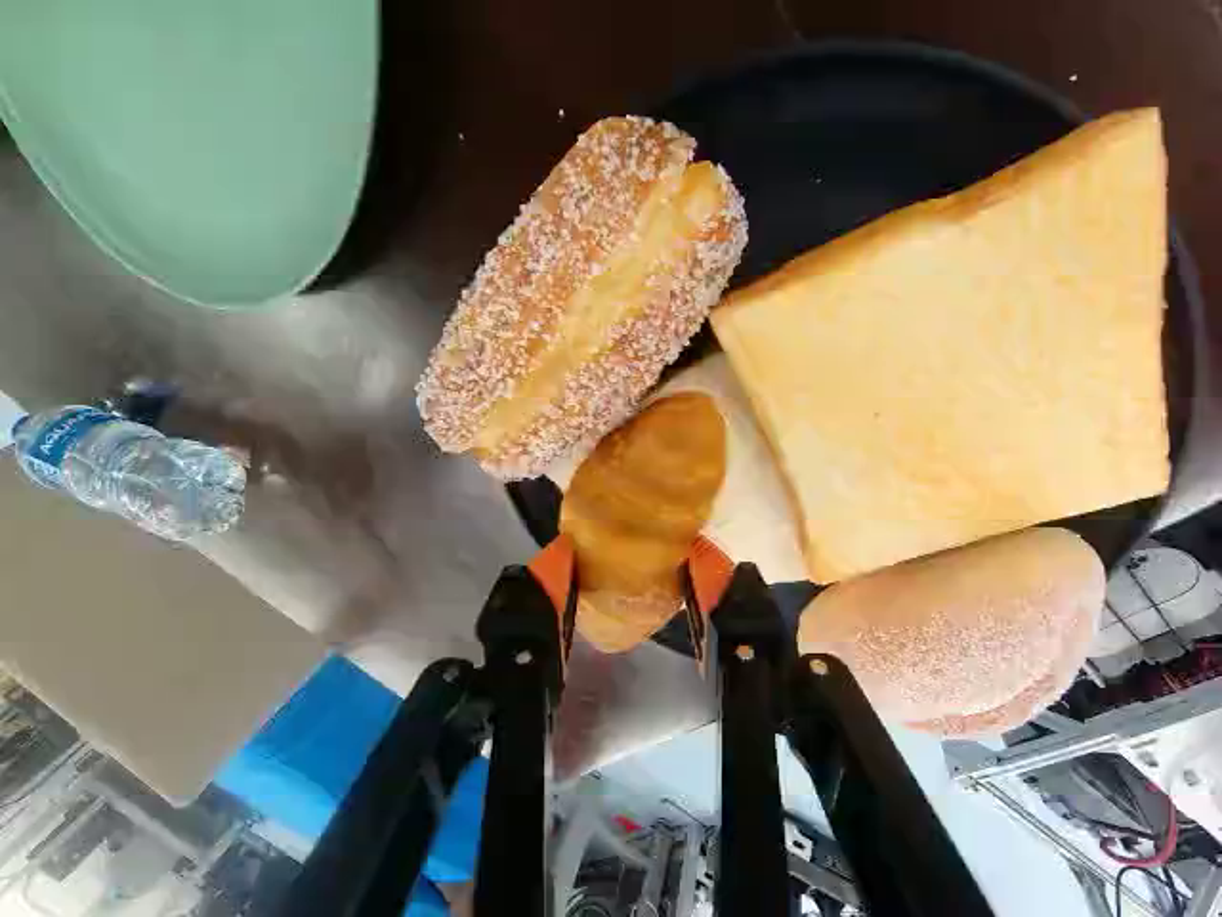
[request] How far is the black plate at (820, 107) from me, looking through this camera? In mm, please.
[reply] 132 millimeters
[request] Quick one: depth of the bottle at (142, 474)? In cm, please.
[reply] 27.9 centimeters
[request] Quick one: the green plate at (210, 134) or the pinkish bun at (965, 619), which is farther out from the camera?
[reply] the green plate
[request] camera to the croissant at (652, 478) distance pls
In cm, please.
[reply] 15.2 centimeters
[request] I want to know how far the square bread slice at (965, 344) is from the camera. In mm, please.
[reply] 128 millimeters
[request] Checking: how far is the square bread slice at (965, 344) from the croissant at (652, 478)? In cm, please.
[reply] 9.7 centimeters
